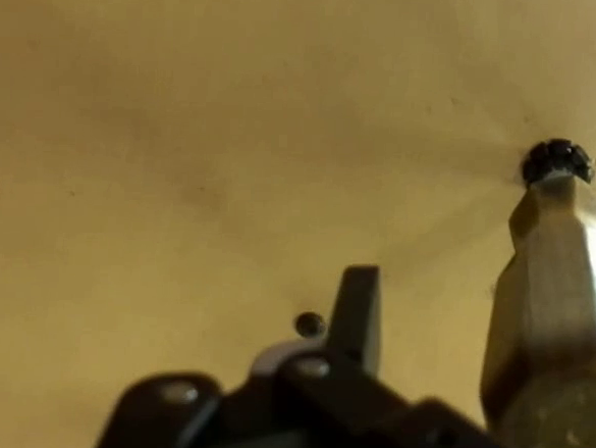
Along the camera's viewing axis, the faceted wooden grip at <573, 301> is 5 inches out.
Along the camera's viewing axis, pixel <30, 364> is 16 inches out.
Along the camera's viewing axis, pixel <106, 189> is 15 inches out.
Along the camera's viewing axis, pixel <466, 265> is 13 inches out.
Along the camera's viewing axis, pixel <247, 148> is 13 inches out.
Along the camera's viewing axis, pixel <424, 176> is 13 inches out.
